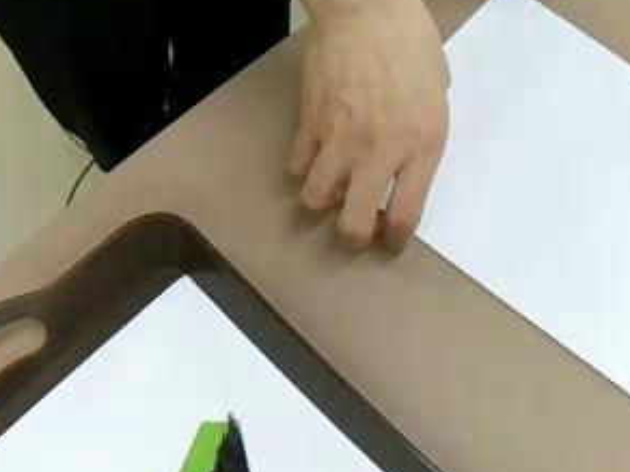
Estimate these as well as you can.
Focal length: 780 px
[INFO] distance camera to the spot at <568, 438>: 425 millimetres
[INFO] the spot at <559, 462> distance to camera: 420 millimetres
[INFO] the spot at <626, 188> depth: 486 millimetres
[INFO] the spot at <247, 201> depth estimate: 476 millimetres
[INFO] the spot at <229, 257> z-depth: 461 millimetres
